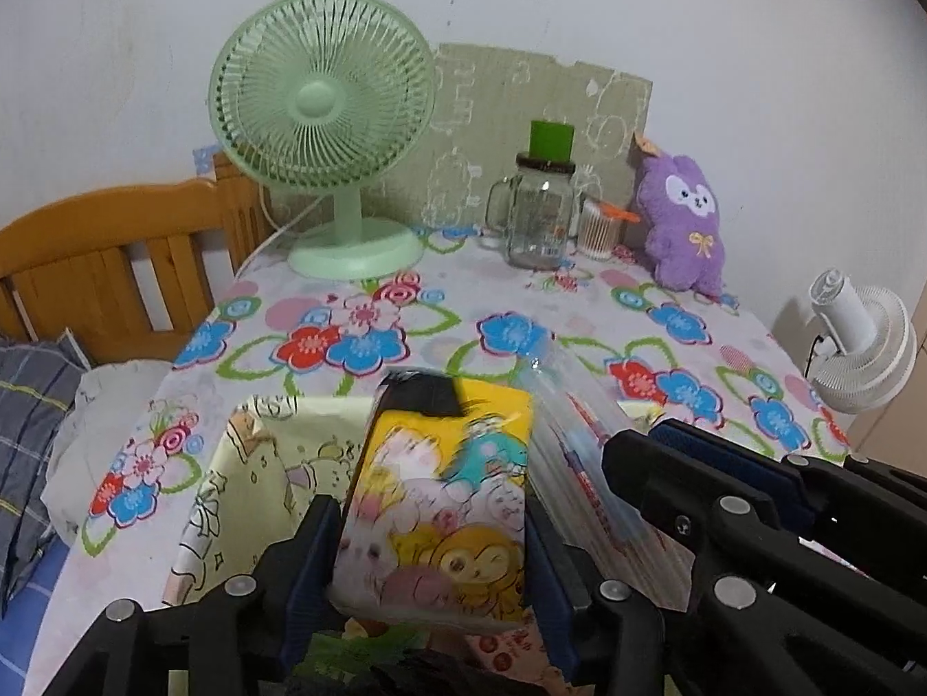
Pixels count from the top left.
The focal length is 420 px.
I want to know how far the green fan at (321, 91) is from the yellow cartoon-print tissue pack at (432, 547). 36.3cm
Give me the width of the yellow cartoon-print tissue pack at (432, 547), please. 4.5cm
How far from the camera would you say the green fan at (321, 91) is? Roughly 28.5cm from the viewpoint.
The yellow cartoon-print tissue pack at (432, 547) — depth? About 9.9cm.
